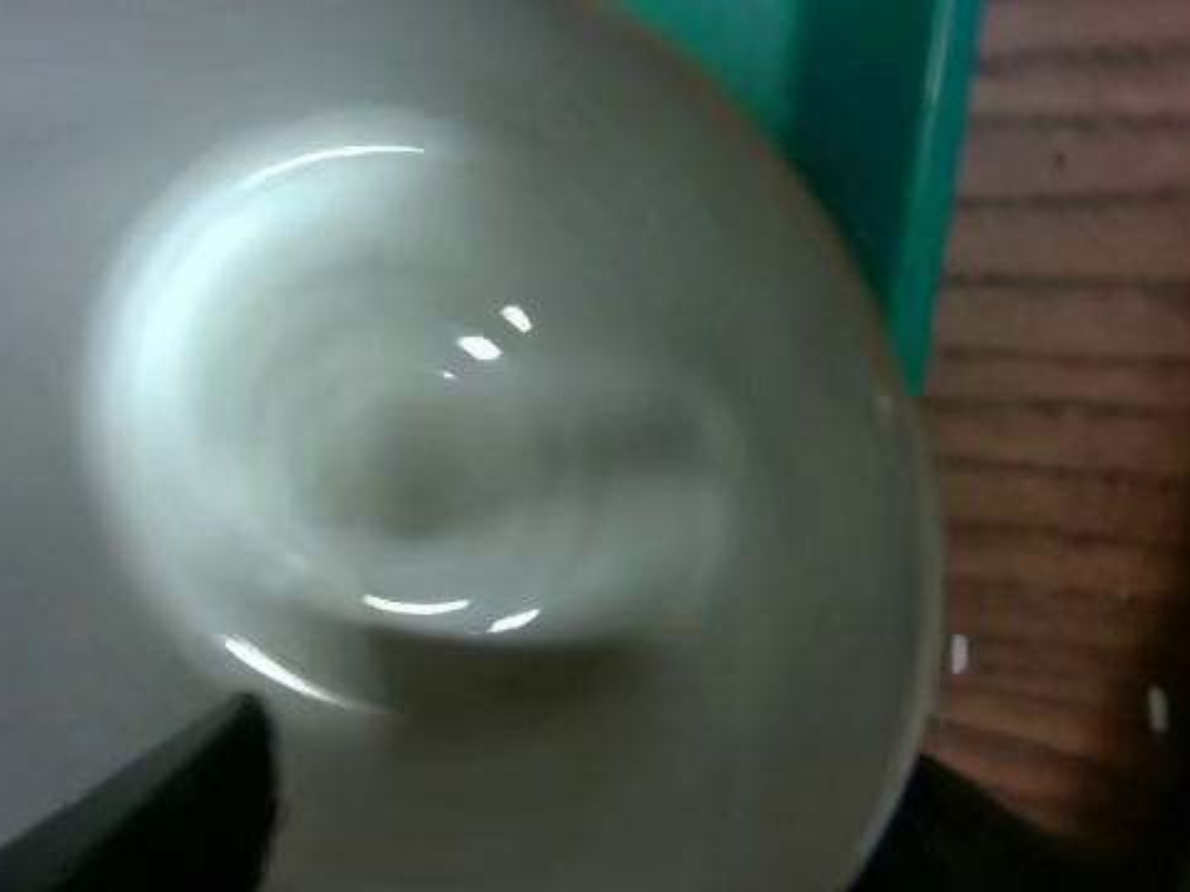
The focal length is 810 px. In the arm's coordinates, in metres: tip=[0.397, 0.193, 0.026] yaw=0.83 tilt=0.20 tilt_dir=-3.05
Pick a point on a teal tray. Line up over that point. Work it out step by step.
Teal tray: pixel (849, 70)
Spot straight below the gripper: (560, 633)
Gap right in the image ≈ 0.032 m
Gap up in the image ≈ 0.075 m
Image right, in the arm's axes = (cos(yaw), sin(yaw)) = (cos(0.83), sin(0.83)) = (0.675, 0.738)
Image up, in the arm's axes = (-sin(yaw), cos(yaw)) = (-0.738, 0.675)
Move = gap right × image right + gap up × image up = 0.032 × (0.675, 0.738) + 0.075 × (-0.738, 0.675) = (-0.034, 0.074) m
Goal = tip + move = (0.397, 0.193) + (-0.034, 0.074) = (0.363, 0.267) m
Distance to move = √((-0.034)² + 0.074²) = 0.081 m
Lined up before moving (within 0.02 m)? 0.081 ≥ 0.02, so no
